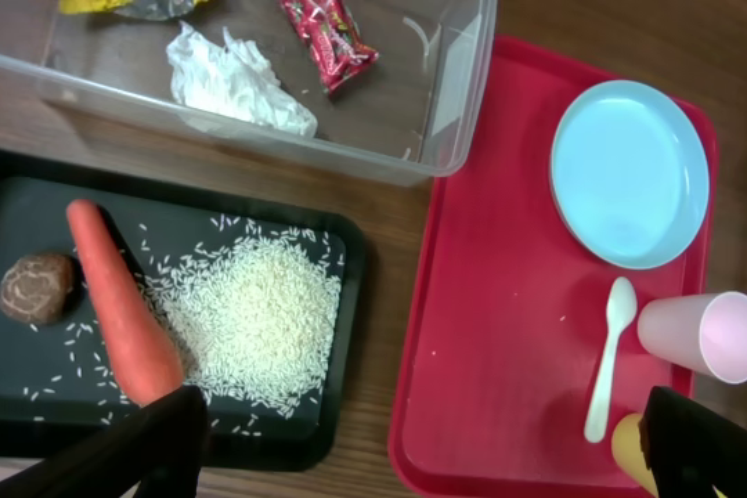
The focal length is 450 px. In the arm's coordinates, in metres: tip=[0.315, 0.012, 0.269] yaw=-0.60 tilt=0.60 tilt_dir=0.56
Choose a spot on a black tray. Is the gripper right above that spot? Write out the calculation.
Black tray: at (26, 208)
Spot straight below the gripper: (337, 322)
Gap right in the picture ≈ -0.216 m
Gap up in the picture ≈ 0.081 m
Picture right, in the arm's axes = (cos(yaw), sin(yaw)) = (cos(-0.60), sin(-0.60)) = (0.825, -0.565)
Picture up, in the arm's axes = (-sin(yaw), cos(yaw)) = (0.565, 0.825)
Move = gap right · picture right + gap up · picture up = -0.216 · (0.825, -0.565) + 0.081 · (0.565, 0.825) = (-0.132, 0.189) m
New position = tip + move = (0.315, 0.012) + (-0.132, 0.189) = (0.183, 0.201) m
Length of the move = √((-0.132)² + 0.189²) = 0.231 m
Lined up (within 0.02 m)? 0.231 ≥ 0.02, so no
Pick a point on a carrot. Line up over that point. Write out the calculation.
Carrot: at (118, 311)
Spot straight below the gripper: (337, 322)
Gap right in the picture ≈ -0.146 m
Gap up in the picture ≈ 0.009 m
Picture right, in the arm's axes = (cos(yaw), sin(yaw)) = (cos(-0.60), sin(-0.60)) = (0.825, -0.565)
Picture up, in the arm's axes = (-sin(yaw), cos(yaw)) = (0.565, 0.825)
Move = gap right · picture right + gap up · picture up = -0.146 · (0.825, -0.565) + 0.009 · (0.565, 0.825) = (-0.115, 0.090) m
New position = tip + move = (0.315, 0.012) + (-0.115, 0.090) = (0.200, 0.102) m
Length of the move = √((-0.115)² + 0.090²) = 0.146 m
Already lined up (within 0.02 m)? 0.146 ≥ 0.02, so no
